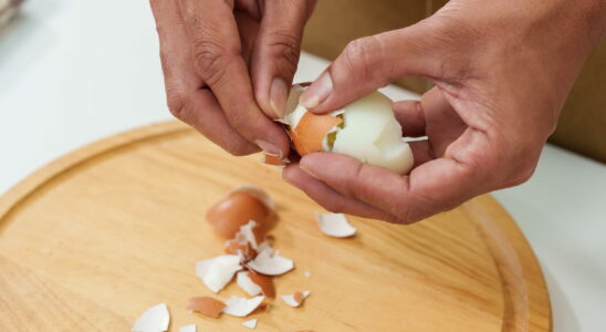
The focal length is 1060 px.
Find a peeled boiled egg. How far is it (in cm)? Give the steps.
Pixel: (351, 131)
Edges: (284, 115), (409, 146)
Span in pixels = √((409 - 284)² + (146 - 115)²) = 129 px
Physical span ≈ 5.3 cm
Depth = focal length · physical span / span in pixels = 1060 · 5.3 / 129 = 43.6 cm
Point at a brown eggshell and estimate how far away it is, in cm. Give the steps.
Pixel: (238, 215)
Edges: (206, 217), (271, 211)
Span in pixels = √((271 - 206)² + (217 - 211)²) = 65 px
Physical span ≈ 3.2 cm
Depth = focal length · physical span / span in pixels = 1060 · 3.2 / 65 = 52.2 cm
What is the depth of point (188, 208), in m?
0.542
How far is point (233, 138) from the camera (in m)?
0.476
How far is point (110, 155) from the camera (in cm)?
57.4
